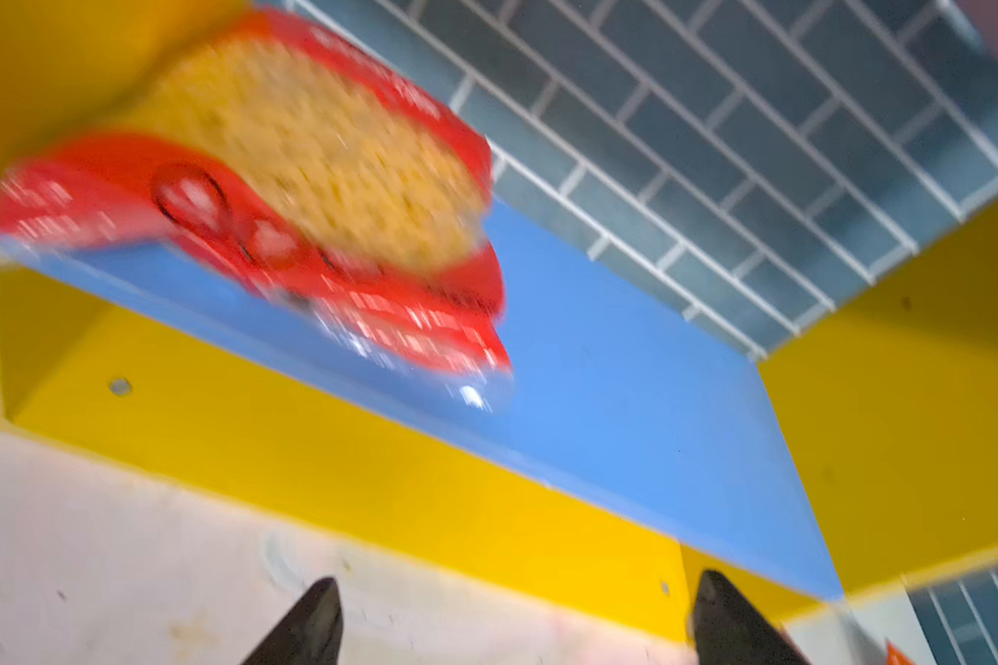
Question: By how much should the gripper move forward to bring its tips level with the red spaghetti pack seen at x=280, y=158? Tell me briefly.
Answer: Looks like 147 mm.

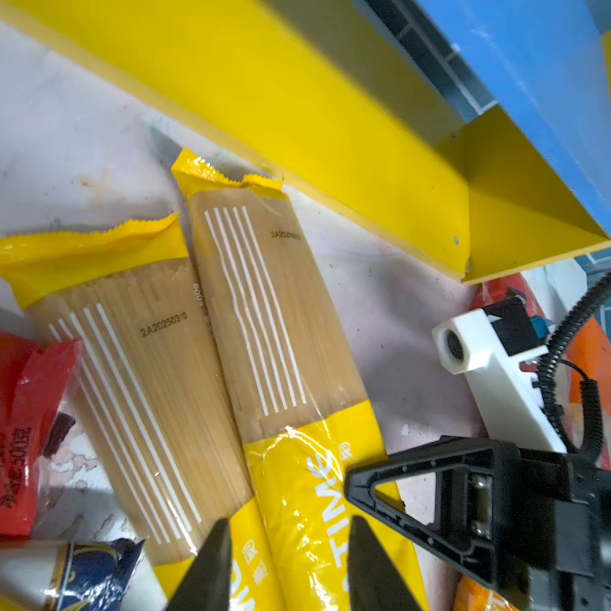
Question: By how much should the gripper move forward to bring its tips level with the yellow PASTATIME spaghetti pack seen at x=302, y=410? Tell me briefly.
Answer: Looks like 84 mm.

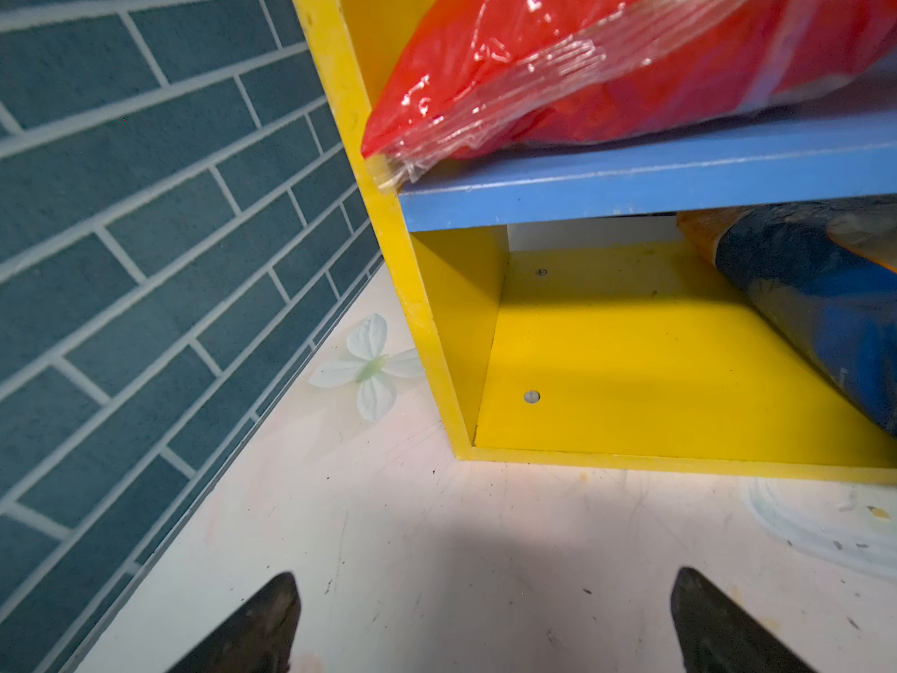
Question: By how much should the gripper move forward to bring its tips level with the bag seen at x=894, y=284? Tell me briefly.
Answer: Looks like 89 mm.

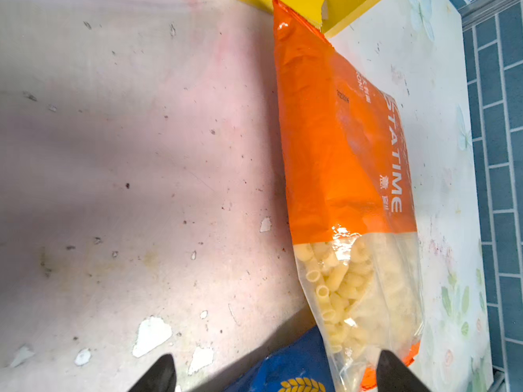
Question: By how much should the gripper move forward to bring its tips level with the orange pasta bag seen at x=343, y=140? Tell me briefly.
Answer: Looks like 105 mm.

